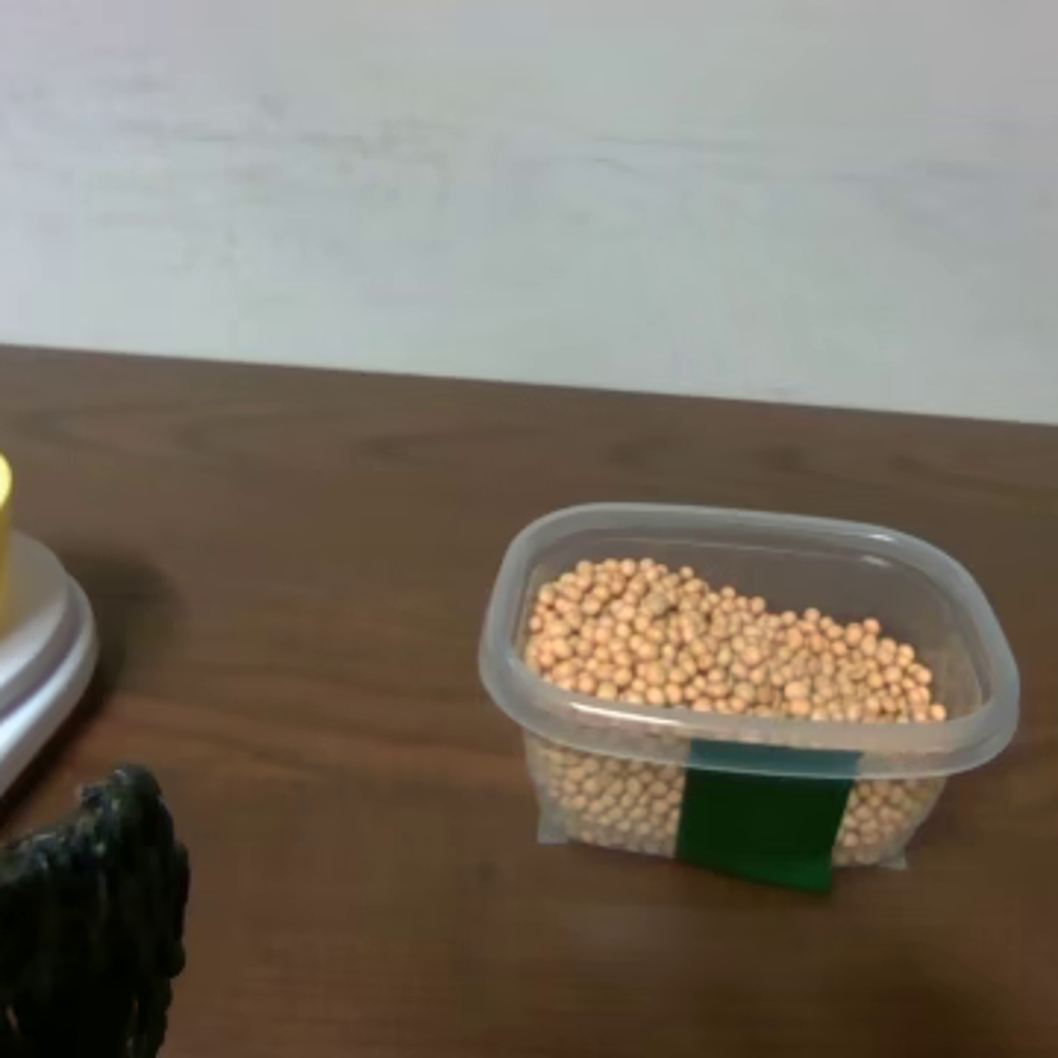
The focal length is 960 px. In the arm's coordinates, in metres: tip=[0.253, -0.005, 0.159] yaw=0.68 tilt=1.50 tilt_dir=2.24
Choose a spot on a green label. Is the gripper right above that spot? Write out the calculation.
Green label: pixel (774, 815)
Going straight down, the gripper lands: below the picture
Error right in the picture ≈ 0.045 m
Error up in the picture ≈ 0.133 m
Picture right, in the arm's axes = (cos(yaw), sin(yaw)) = (cos(0.68), sin(0.68)) = (0.778, 0.629)
Picture up, in the arm's axes = (-sin(yaw), cos(yaw)) = (-0.629, 0.778)
Move = error right · picture right + error up · picture up = 0.045 · (0.778, 0.629) + 0.133 · (-0.629, 0.778) = (-0.049, 0.132) m
New position = tip + move = (0.253, -0.005) + (-0.049, 0.132) = (0.204, 0.127) m
Length of the move = √((-0.049)² + 0.132²) = 0.141 m
Lined up (within 0.02 m)? 0.141 ≥ 0.02, so no
